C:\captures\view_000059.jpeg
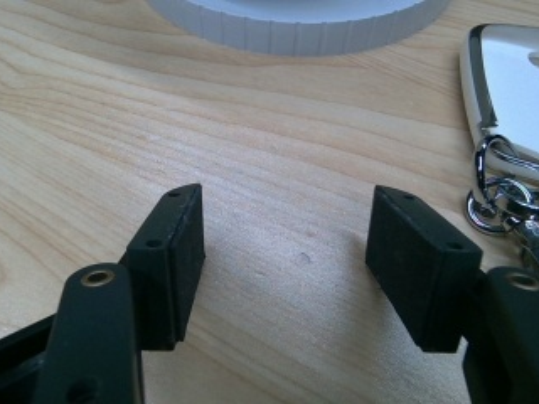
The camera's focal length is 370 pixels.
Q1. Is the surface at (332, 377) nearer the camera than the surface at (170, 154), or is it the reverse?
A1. the surface at (332, 377)

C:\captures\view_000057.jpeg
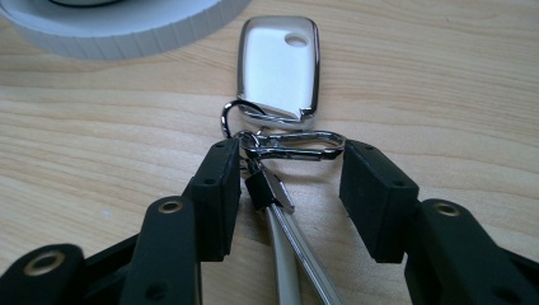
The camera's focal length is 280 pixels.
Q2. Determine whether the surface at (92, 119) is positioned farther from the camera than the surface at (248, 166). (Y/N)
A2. Y

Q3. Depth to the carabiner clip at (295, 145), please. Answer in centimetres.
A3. 11.2 cm

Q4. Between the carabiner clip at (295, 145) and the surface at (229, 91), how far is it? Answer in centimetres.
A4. 5.0 cm

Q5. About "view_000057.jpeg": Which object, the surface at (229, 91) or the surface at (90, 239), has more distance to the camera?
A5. the surface at (229, 91)

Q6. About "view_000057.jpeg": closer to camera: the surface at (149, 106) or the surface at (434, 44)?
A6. the surface at (149, 106)

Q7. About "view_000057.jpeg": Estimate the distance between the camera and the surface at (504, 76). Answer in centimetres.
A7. 14.6 cm

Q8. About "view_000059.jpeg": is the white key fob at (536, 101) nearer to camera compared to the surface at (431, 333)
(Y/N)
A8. N

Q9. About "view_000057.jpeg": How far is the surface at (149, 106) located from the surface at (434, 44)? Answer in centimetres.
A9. 16.1 cm

